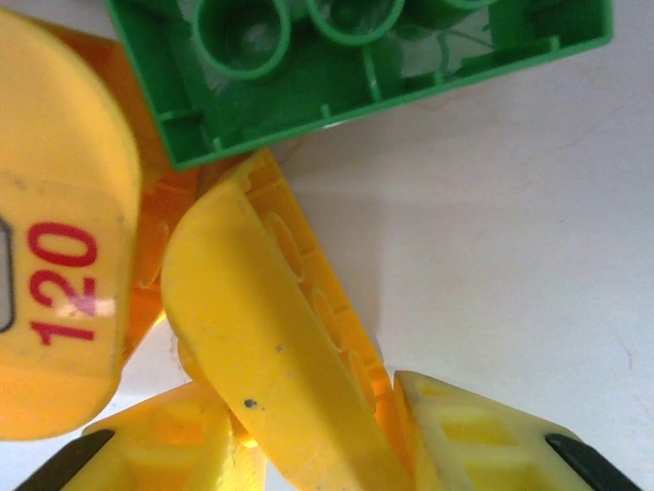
the point at (611, 80) camera distance:
78 millimeters
estimated depth of the point at (589, 176):
85 millimeters
est. distance the point at (470, 140) to the point at (589, 176):
28 millimeters
the point at (109, 239) distance from lens:
54 millimeters
more remote of the point at (470, 140) and the point at (433, 442):
the point at (470, 140)
camera-to-point at (550, 316) distance:
97 millimeters
camera range to the point at (445, 430):
71 millimeters
